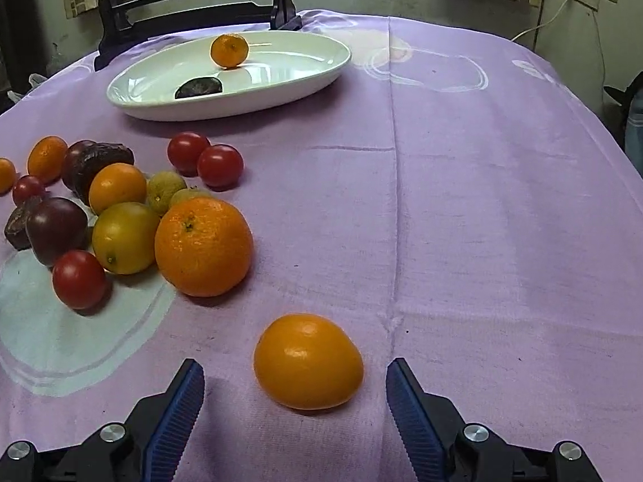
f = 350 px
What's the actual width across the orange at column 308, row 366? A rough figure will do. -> The real width of the orange at column 308, row 366 is roughly 38mm.
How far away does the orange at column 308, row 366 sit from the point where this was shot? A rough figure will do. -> The z-distance from the camera to the orange at column 308, row 366 is 108mm.
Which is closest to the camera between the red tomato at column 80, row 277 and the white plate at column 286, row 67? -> In the comparison between the red tomato at column 80, row 277 and the white plate at column 286, row 67, the closer to the camera is the red tomato.
